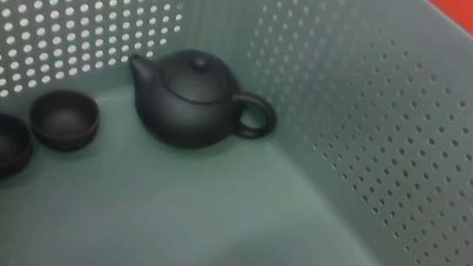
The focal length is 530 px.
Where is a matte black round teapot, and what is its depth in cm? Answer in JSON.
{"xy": [191, 102], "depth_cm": 37.6}
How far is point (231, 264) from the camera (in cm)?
35.3
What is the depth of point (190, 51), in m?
0.396
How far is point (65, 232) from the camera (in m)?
0.349
